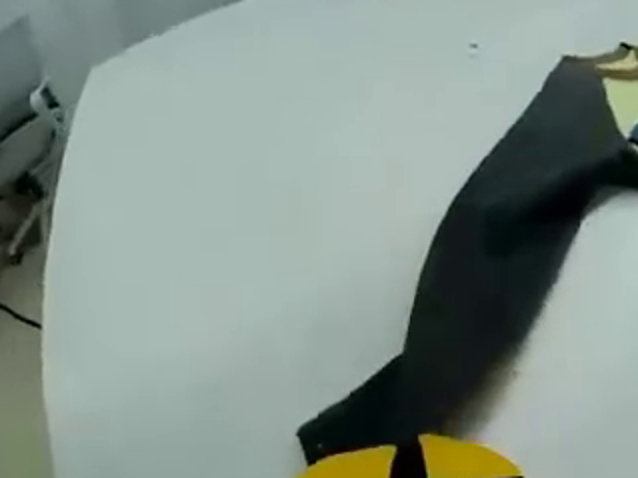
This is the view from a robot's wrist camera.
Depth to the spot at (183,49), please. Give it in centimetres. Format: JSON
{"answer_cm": 64.7}

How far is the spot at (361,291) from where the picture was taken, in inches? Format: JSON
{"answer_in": 9.1}

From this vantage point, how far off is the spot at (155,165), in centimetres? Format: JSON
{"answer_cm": 38.2}

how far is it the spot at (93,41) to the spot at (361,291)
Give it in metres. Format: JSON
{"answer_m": 2.453}

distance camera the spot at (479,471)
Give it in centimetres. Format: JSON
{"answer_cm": 8.0}

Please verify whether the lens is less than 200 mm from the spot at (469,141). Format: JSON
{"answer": false}

